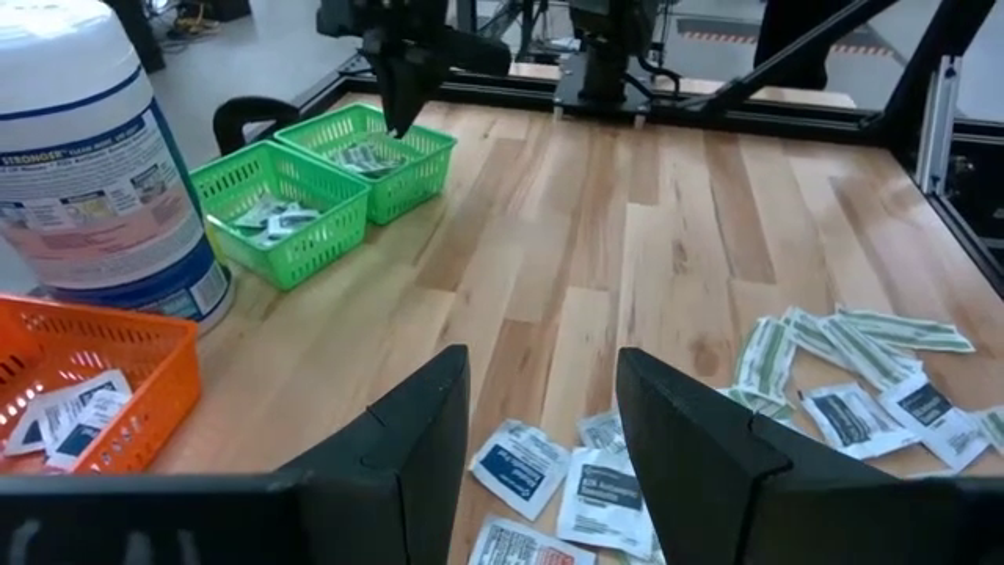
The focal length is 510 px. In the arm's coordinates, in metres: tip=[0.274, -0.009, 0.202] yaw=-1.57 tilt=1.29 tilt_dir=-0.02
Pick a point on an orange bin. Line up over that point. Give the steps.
Orange bin: at (65, 342)
Spot straight below the gripper: below the picture
Offset right in the picture ≈ -0.301 m
Offset up in the picture ≈ 0.179 m
Picture right, in the arm's axes = (cos(yaw), sin(yaw)) = (cos(-1.57), sin(-1.57)) = (0.001, -1.000)
Picture up, in the arm's axes = (-sin(yaw), cos(yaw)) = (1.000, 0.001)
Move = offset right × picture right + offset up × picture up = -0.301 × (0.001, -1.000) + 0.179 × (1.000, 0.001) = (0.179, 0.301) m
Target = tip + move = (0.274, -0.009) + (0.179, 0.301) = (0.453, 0.292) m
Length of the move = √(0.179² + 0.301²) = 0.350 m
Lined up to begin with (within 0.02 m)? 0.350 ≥ 0.02, so no
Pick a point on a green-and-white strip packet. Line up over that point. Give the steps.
Green-and-white strip packet: at (907, 331)
Spot straight below the gripper: below the picture
Offset right in the picture ≈ 0.316 m
Offset up in the picture ≈ 0.221 m
Picture right, in the arm's axes = (cos(yaw), sin(yaw)) = (cos(-1.57), sin(-1.57)) = (0.001, -1.000)
Picture up, in the arm's axes = (-sin(yaw), cos(yaw)) = (1.000, 0.001)
Move = offset right × picture right + offset up × picture up = 0.316 × (0.001, -1.000) + 0.221 × (1.000, 0.001) = (0.221, -0.316) m
Target = tip + move = (0.274, -0.009) + (0.221, -0.316) = (0.495, -0.325) m
Length of the move = √(0.221² + (-0.316)²) = 0.386 m
Lined up to begin with (within 0.02 m)? 0.386 ≥ 0.02, so no
